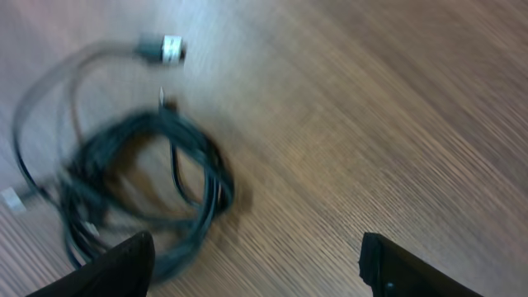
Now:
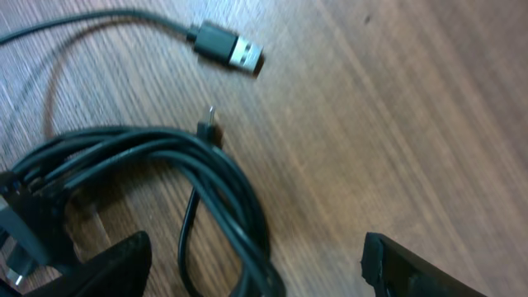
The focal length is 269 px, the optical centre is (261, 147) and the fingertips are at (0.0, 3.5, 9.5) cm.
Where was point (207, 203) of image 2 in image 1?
[180, 147]
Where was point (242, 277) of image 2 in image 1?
[205, 177]
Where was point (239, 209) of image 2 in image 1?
[194, 141]
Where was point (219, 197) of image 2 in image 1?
[185, 141]
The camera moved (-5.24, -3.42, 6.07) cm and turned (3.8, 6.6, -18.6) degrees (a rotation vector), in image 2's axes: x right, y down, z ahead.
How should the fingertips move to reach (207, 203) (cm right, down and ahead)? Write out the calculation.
Match in image 1: (180, 147)
Lens distortion: small
Without the rotation = (180, 147) rotated by (-3.8, -6.6, 18.6) degrees = (147, 133)
Parallax in y = 133 - 203 = -70 px
Pixels from centre = 133 - 147 = -14 px
Depth = (focal length · move down - pixels from centre · move ahead) / parallax = (269 · (-3.42) - (-14) · 6.07) / (-70) = (-919.98 - (-84.98)) / (-70) = -835 / (-70) = 11.9 cm
Right of the camera = (x - centre x) · depth / focal length = (207 - 261) · 11.9 / 269 = -2.4 cm
Down from the camera = (y - centre y) · depth / focal length = (203 - 147) · 11.9 / 269 = 2.5 cm
From the fingertips = (right, down, depth) - fingertips = (-2.4, 2.5, 11.9) - (0.0, 3.5, 9.5) = (-2.4, -1.0, 2.4) cm
Is that point where the fingertips would close? no
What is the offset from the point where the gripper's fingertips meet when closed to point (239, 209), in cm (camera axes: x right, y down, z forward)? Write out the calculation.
Match in image 1: (194, 141)
Lens distortion: small
Without the rotation = (194, 141) rotated by (-3.8, -6.6, 18.6) degrees = (163, 132)
Parallax in y = 132 - 209 = -77 px
Pixels from centre = 132 - 147 = -15 px
Depth = (focal length · move down - pixels from centre · move ahead) / parallax = (269 · (-3.42) - (-15) · 6.07) / (-77) = (-919.98 - (-91.05)) / (-77) = -828.93 / (-77) = 10.8 cm
Right of the camera = (x - centre x) · depth / focal length = (239 - 261) · 10.8 / 269 = -0.9 cm
Down from the camera = (y - centre y) · depth / focal length = (209 - 147) · 10.8 / 269 = 2.5 cm
From the fingertips = (right, down, depth) - fingertips = (-0.9, 2.5, 10.8) - (0.0, 3.5, 9.5) = (-0.9, -1.0, 1.3) cm
Is that point where the fingertips would close? no
